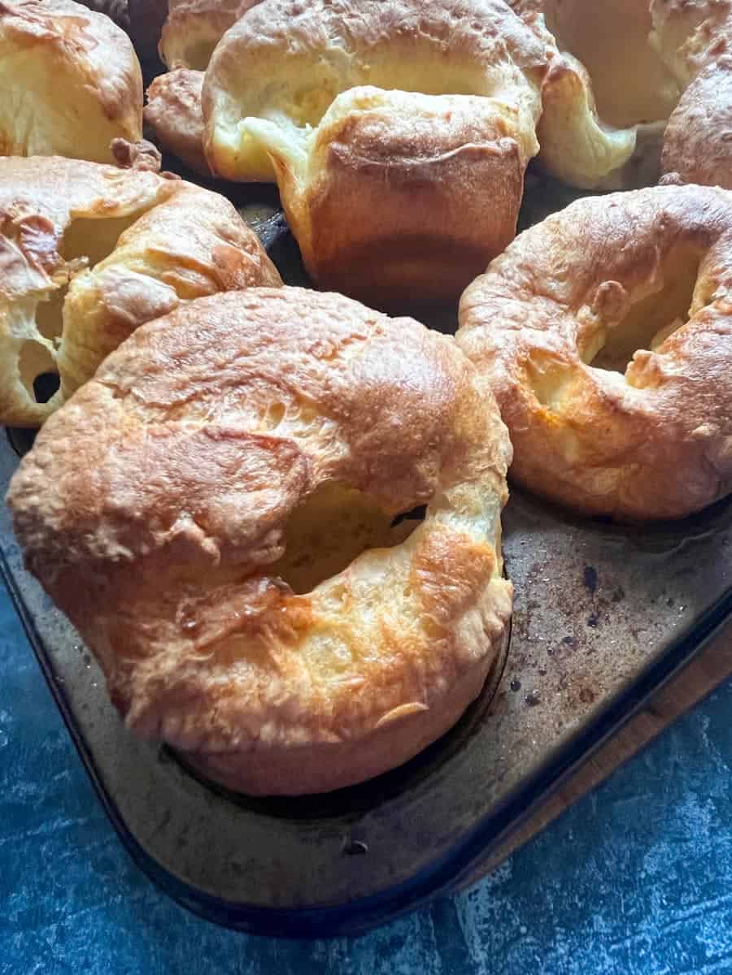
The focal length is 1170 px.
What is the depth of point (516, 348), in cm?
25.2
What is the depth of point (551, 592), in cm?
24.6
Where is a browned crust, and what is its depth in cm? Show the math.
Location: (223, 511)
Edges: (167, 316), (390, 764)
Apparent size = √((390 − 167)² + (764 − 316)²) = 500 px
Real size ≈ 8.8 cm
Depth = focal length × real size ÷ apparent size = 1170 × 8.8 ÷ 500 = 20.6 cm
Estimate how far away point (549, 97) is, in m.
0.294
